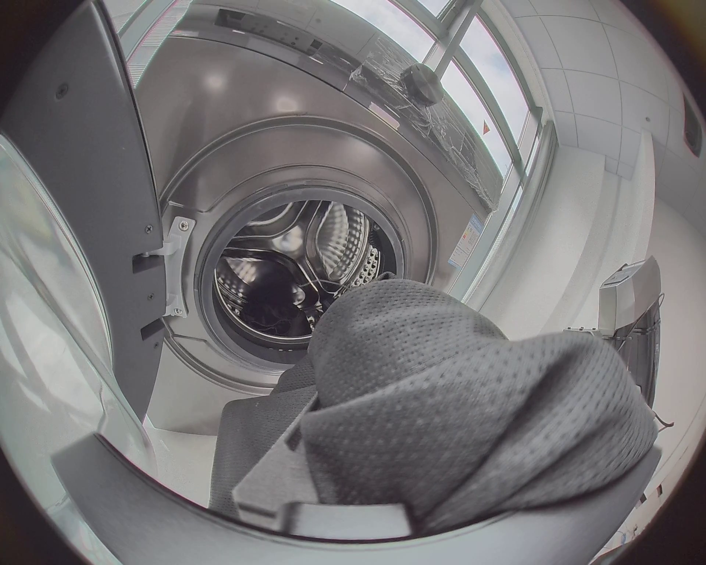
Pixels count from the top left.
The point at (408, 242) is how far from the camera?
around 29.7 cm
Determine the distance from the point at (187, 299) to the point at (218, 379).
around 16.4 cm
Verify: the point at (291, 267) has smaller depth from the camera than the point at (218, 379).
no
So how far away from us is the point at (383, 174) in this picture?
around 22.7 cm
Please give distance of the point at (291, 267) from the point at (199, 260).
around 36.1 cm
